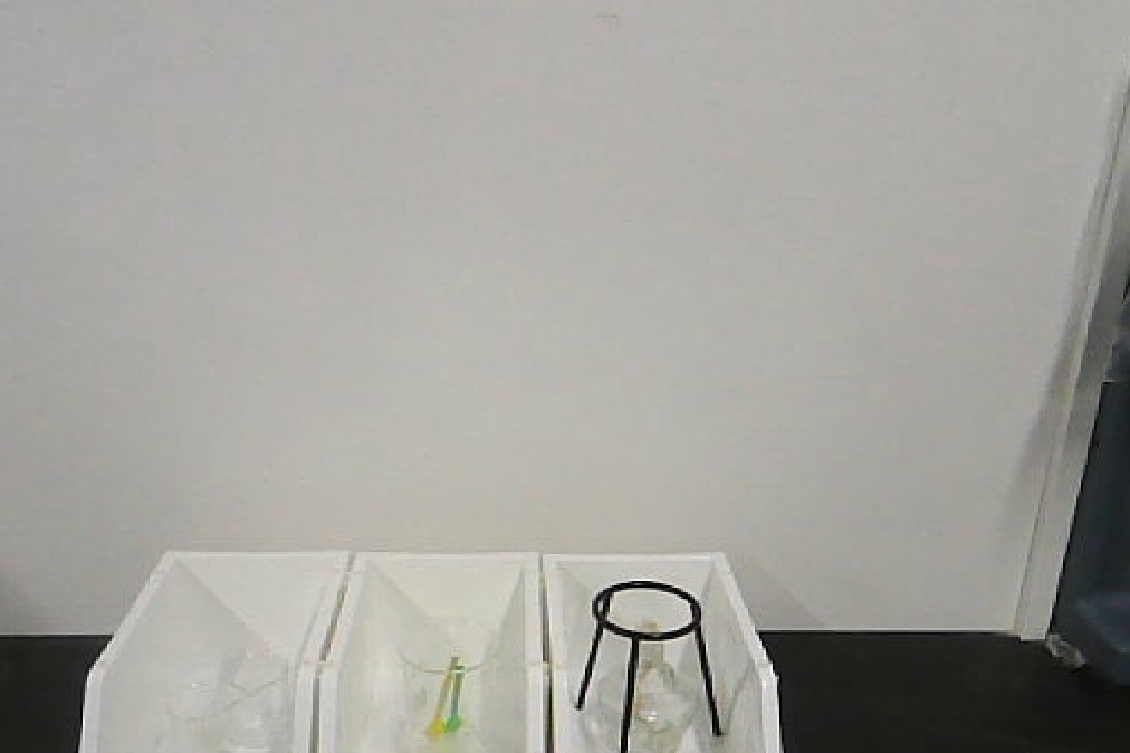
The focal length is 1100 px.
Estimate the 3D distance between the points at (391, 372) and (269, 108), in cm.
22.3
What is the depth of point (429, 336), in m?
0.909
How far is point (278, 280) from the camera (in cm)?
88.8
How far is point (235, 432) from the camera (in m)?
0.941
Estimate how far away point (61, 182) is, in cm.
86.2
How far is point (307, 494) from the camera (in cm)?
96.4
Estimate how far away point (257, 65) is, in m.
0.831
